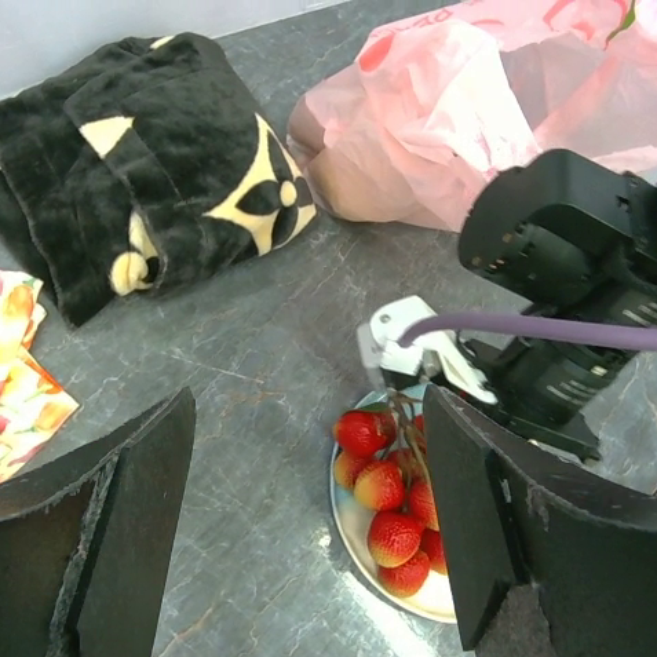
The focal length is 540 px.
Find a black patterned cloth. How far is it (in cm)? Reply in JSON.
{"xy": [142, 175], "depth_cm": 45.8}
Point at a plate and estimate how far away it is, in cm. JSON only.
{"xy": [433, 602], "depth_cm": 42.7}
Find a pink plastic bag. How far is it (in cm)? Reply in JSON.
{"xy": [453, 92], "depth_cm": 31.9}
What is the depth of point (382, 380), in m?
0.30
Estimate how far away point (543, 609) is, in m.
0.07
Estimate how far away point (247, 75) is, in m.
0.64
